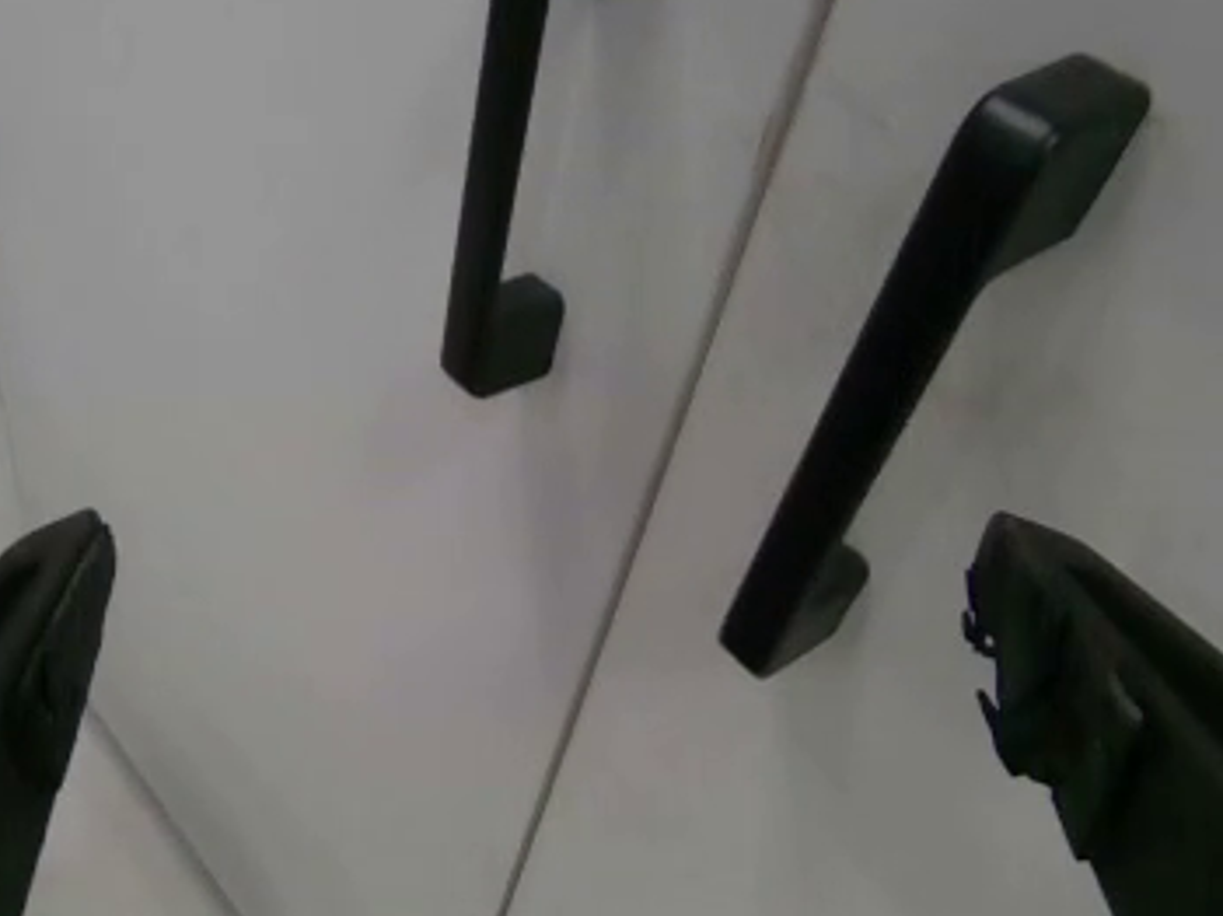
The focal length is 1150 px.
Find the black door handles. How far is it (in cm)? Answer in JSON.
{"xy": [917, 368], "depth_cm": 12.1}
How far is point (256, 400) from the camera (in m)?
0.346
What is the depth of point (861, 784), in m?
0.193
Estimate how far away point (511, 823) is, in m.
0.317
